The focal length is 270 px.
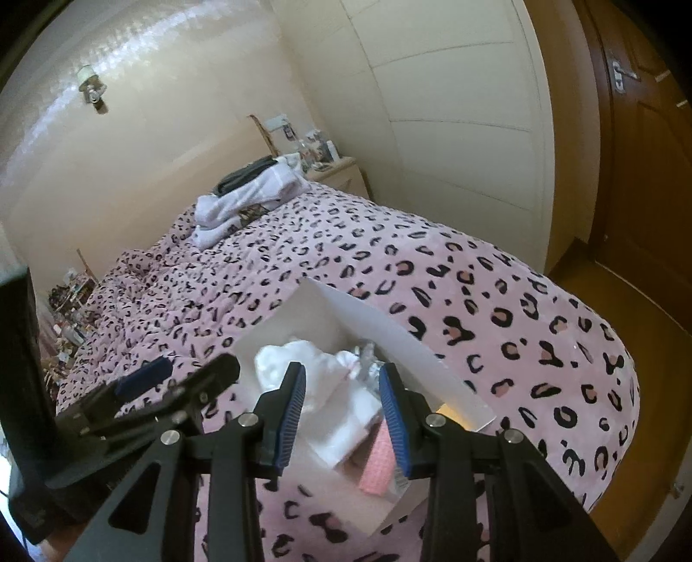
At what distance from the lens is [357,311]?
9.05 inches

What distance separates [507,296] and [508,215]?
699mm

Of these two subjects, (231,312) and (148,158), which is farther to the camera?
(148,158)

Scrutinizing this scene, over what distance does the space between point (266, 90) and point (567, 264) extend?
2116 millimetres

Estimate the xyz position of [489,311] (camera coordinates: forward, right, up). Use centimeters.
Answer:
(34.5, 21.7, -1.8)

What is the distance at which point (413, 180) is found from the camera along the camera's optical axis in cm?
125.6

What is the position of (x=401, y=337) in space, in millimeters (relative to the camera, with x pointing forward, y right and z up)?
(194, 45, -29)

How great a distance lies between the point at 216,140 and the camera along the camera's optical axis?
141.8cm

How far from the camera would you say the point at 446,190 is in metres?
1.084

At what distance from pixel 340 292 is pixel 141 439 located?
7.21 inches

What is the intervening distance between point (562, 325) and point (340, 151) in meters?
1.842

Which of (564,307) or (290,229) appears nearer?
(564,307)

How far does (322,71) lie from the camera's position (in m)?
1.208

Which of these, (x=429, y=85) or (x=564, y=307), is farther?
(x=429, y=85)

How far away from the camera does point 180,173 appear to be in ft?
4.570

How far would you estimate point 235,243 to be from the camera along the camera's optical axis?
35.08 inches

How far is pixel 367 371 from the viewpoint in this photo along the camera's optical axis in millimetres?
259

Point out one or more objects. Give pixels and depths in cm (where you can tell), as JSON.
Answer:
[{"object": "white cloth", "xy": [320, 371], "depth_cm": 23.8}, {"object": "pink hair roller", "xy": [375, 458], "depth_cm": 20.9}, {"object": "white cardboard box", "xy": [346, 309], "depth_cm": 24.3}, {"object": "wooden floor", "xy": [627, 303]}]
